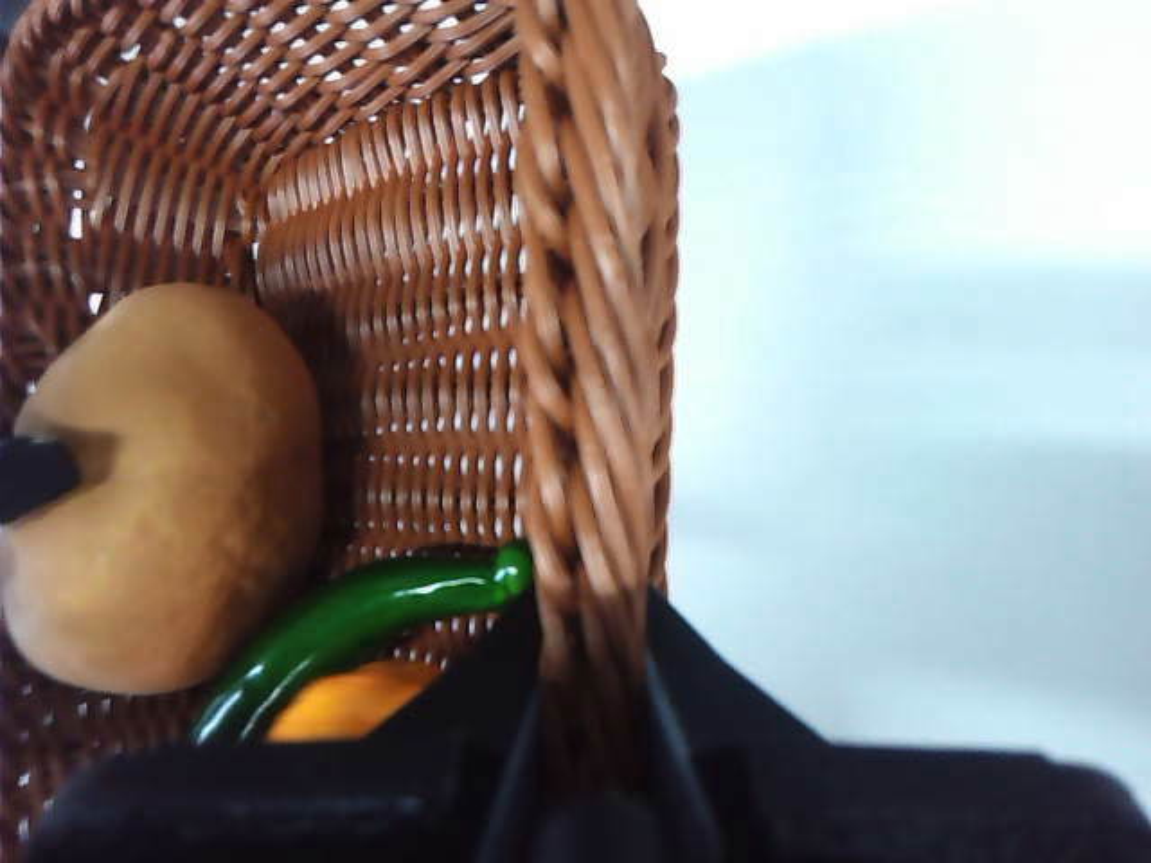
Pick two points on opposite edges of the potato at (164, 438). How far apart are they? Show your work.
Physical size ≈ 9.5 cm
Opposite edges: (156, 692), (170, 284)
Apparent size = √((170 - 156)² + (692 - 284)²) = 408 px
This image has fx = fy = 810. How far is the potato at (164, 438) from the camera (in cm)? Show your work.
Depth = focal length × physical size / apparent size = 810 × 9.5 / 408 = 18.9 cm
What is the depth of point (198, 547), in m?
0.179
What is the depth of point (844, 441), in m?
0.257
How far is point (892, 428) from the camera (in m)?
0.251
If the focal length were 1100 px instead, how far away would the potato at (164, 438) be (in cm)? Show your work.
Depth = focal length × physical size / apparent size = 1100 × 9.5 / 408 = 25.6 cm
